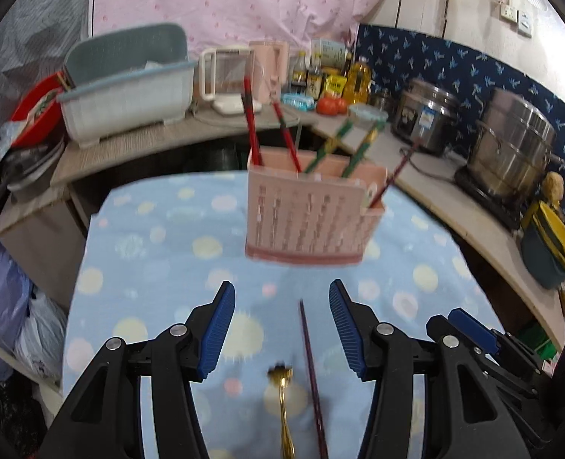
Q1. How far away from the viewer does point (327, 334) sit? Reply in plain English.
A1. Point (327, 334) lies at roughly 0.265 m from the camera.

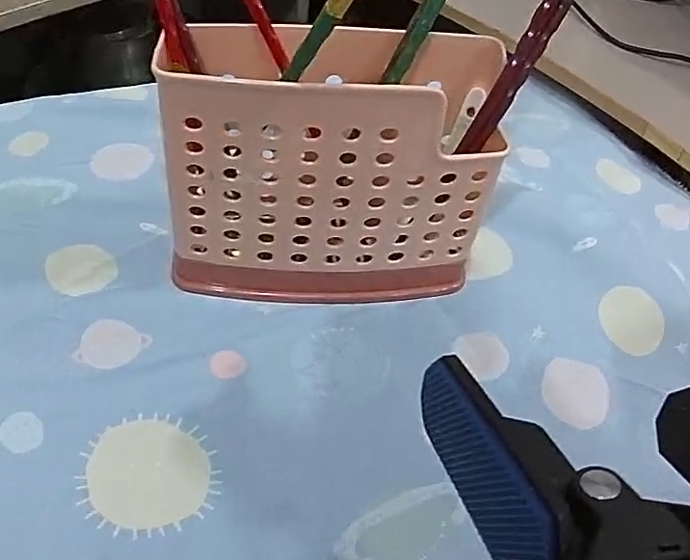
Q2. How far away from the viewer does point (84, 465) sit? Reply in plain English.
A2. Point (84, 465) lies at roughly 0.267 m from the camera.

